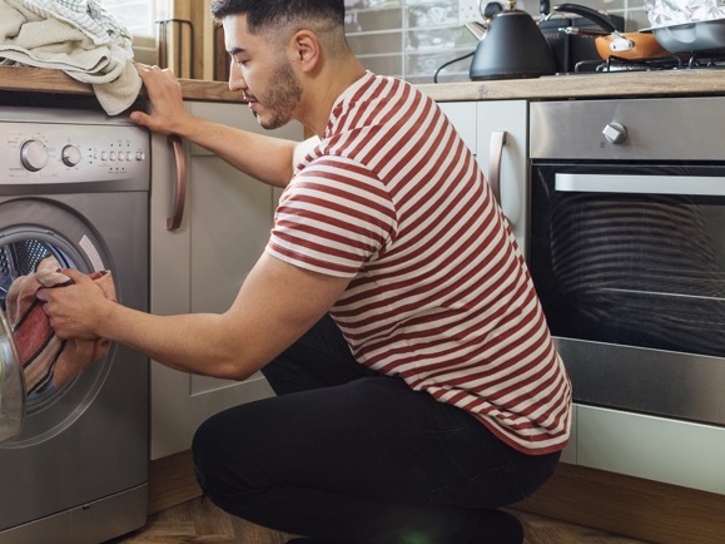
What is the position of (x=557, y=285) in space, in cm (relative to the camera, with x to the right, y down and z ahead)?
(40, 2, 219)

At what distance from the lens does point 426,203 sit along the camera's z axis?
1.56m

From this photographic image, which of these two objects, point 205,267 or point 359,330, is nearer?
point 359,330

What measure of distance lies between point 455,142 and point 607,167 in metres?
0.58

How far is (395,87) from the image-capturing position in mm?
1590

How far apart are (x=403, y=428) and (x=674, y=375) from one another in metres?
0.69

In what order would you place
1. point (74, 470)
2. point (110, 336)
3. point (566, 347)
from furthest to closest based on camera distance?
1. point (566, 347)
2. point (74, 470)
3. point (110, 336)

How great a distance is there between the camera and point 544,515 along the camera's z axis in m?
2.32

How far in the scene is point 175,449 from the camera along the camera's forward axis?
84.9 inches

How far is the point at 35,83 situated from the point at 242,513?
819mm

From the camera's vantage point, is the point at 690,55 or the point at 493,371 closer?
the point at 493,371

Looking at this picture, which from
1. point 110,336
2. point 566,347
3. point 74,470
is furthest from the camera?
point 566,347

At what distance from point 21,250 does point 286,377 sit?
58 centimetres

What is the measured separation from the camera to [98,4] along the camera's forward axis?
1.85m

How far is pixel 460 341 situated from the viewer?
1.64 metres

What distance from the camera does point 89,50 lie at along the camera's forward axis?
5.85 feet

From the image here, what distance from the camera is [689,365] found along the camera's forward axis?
2.05 m

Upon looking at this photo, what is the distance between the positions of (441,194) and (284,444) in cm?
47

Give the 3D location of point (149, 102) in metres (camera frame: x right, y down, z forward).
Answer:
(-0.43, -0.34, 1.96)

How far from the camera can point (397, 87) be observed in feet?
5.22

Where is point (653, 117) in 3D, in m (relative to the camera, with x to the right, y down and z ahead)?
(0.56, -0.30, 2.01)

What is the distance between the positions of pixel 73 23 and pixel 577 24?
1.28m

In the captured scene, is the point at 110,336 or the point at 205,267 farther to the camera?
the point at 205,267
